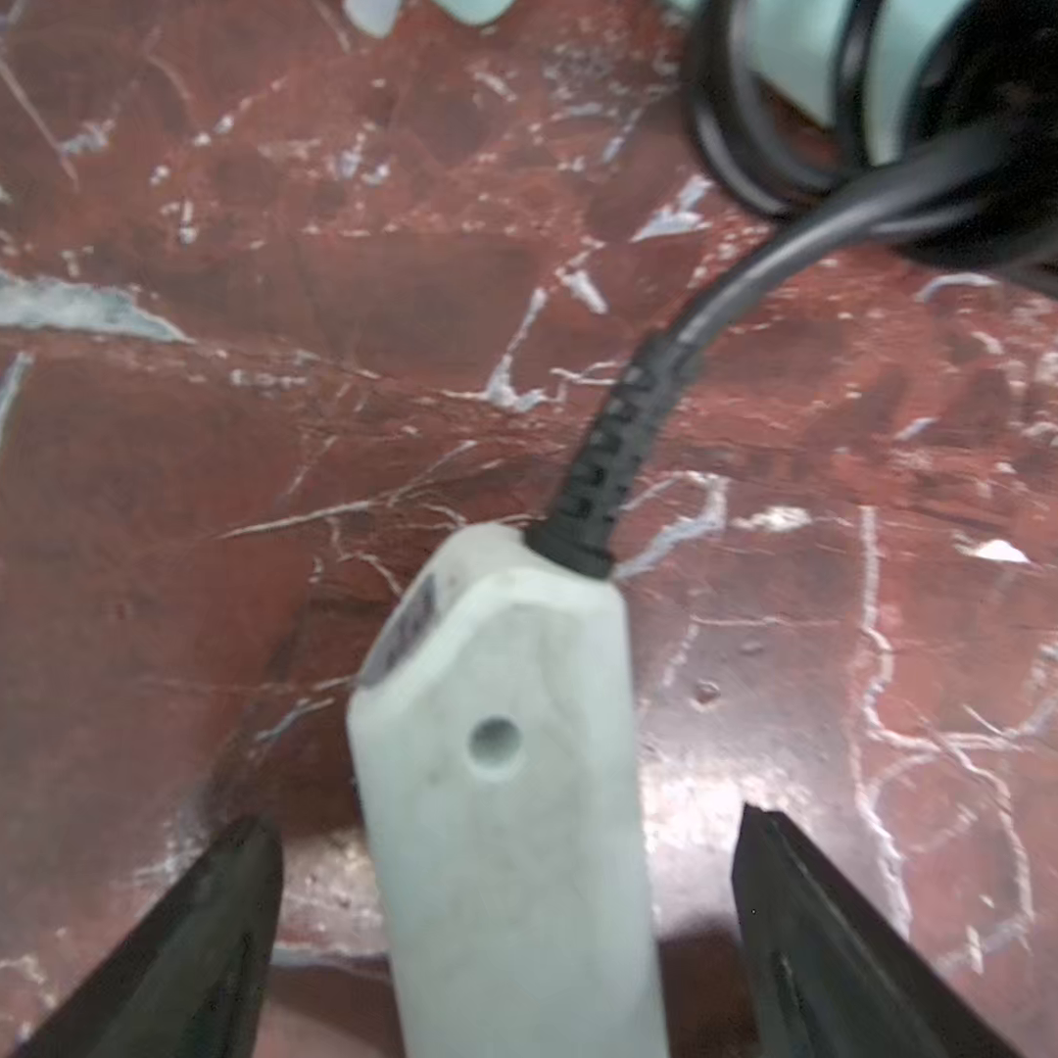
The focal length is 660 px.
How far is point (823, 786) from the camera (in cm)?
13.2
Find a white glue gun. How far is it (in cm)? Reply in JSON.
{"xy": [515, 898], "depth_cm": 7.5}
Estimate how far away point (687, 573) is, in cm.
12.4
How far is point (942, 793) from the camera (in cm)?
13.7
